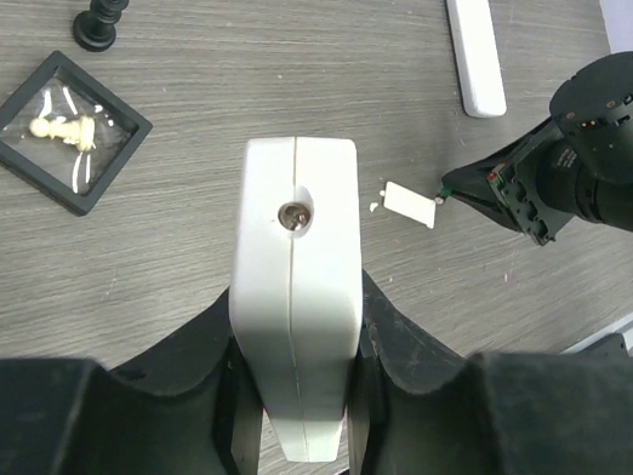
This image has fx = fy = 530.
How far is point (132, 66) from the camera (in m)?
0.34
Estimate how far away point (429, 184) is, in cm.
48.9
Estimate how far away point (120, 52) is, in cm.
33.9
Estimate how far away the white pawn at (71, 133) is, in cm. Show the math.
True size ≈ 3.3 cm
Edge pixels: (32, 133), (93, 133)
Size in pixels = 93 - 32 = 61 px
Distance = focal length · true size / size in pixels = 530 · 3.3 / 61 = 28.7 cm
